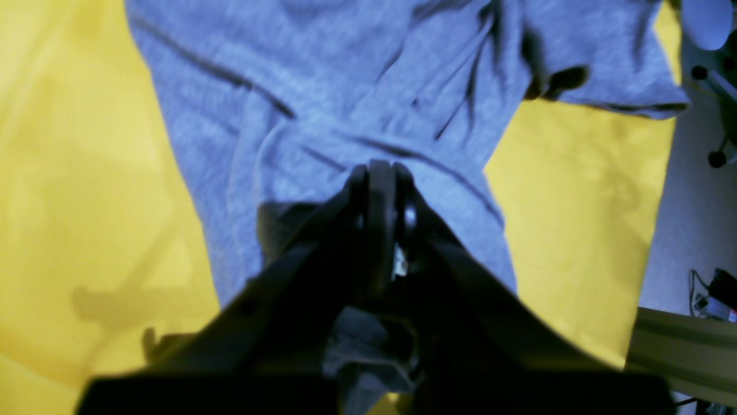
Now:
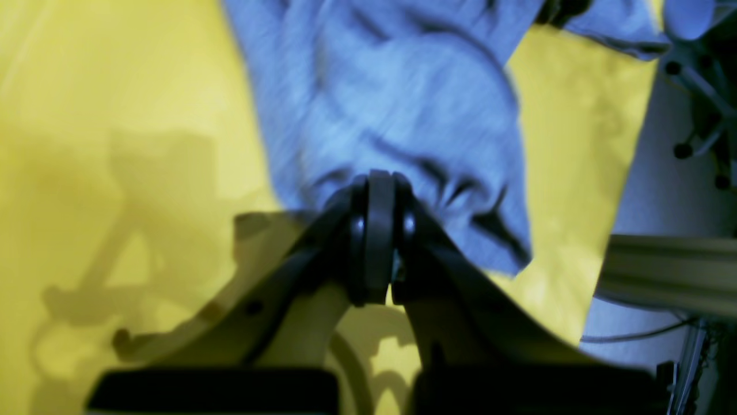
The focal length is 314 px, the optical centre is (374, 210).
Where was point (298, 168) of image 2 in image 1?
hidden
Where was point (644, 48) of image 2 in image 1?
[658, 107]
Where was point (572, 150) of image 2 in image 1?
[578, 234]
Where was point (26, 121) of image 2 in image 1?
out of view
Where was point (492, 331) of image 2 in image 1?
on the gripper
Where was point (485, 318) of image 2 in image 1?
on the gripper
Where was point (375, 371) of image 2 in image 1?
out of view
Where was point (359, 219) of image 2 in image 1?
on the gripper
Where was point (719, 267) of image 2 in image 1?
out of view
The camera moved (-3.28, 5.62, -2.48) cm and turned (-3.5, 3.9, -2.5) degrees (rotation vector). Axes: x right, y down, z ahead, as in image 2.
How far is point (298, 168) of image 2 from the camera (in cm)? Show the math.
In image 1: hidden, so can't triangulate
Depth by eye ≈ 15.7 cm
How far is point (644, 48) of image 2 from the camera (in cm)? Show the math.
In image 1: (658, 107)
Lens distortion: small
Corrected for the turn = (658, 107) rotated by (3.5, -3.9, 2.5) degrees = (631, 104)
Disparity in y = 104 − 48 = 56 px
Pixels from centre = 104 − 210 = -106 px
Depth = (focal length × move down − pixels from centre × move ahead) / disparity = (314 × 5.62 − (-106) × (-2.48)) / 56 = (1764.68 − 262.88) / 56 = 1501.8 / 56 = 26.8 cm
